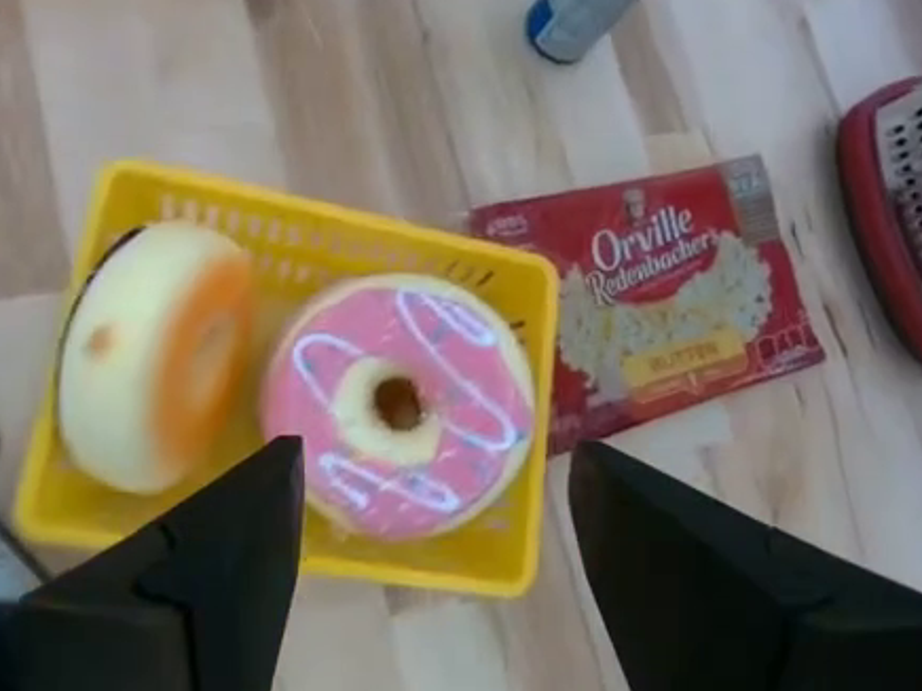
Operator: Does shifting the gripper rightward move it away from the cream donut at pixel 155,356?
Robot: yes
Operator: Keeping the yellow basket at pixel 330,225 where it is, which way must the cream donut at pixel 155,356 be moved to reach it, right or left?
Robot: right
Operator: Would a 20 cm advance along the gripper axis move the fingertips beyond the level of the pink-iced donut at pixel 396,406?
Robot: yes
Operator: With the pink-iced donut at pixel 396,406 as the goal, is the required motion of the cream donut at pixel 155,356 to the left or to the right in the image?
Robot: right
